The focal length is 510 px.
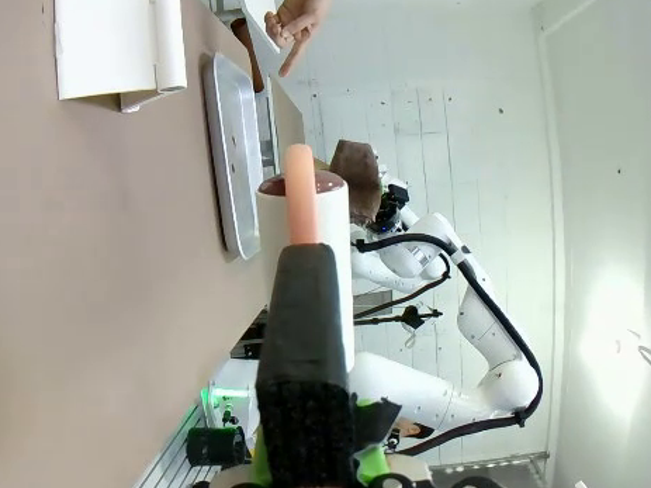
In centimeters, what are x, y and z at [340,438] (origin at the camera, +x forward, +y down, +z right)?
(9.7, 3.9, 0.3)

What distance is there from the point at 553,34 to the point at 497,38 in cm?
52.6

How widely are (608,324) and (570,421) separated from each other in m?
1.12

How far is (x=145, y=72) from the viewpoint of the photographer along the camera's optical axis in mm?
408

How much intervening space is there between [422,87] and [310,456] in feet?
14.56

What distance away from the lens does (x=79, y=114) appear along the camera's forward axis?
40.5cm

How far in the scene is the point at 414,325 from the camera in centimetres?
280.8

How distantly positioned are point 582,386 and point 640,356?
1002 millimetres

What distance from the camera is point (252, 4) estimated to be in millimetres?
1363

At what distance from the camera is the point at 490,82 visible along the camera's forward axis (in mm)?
4145

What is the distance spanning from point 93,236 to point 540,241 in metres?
4.26

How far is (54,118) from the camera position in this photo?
364mm

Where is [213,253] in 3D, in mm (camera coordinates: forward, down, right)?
(775, 13, -175)

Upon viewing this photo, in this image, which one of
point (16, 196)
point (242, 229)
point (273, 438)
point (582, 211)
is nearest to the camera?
point (273, 438)

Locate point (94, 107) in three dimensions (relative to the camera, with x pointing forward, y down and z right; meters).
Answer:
(0.434, -0.133, -0.214)

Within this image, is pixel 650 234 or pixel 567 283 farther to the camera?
pixel 567 283

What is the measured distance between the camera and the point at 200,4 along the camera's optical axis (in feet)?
2.63

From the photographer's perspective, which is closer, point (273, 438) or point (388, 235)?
point (273, 438)

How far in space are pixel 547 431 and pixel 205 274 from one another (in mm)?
4534

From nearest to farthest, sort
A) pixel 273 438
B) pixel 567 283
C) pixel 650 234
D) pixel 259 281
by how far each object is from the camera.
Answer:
pixel 273 438 → pixel 259 281 → pixel 650 234 → pixel 567 283

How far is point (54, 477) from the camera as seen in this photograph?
0.999 ft

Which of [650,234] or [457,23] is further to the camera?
[457,23]

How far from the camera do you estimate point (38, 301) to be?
32.6 centimetres
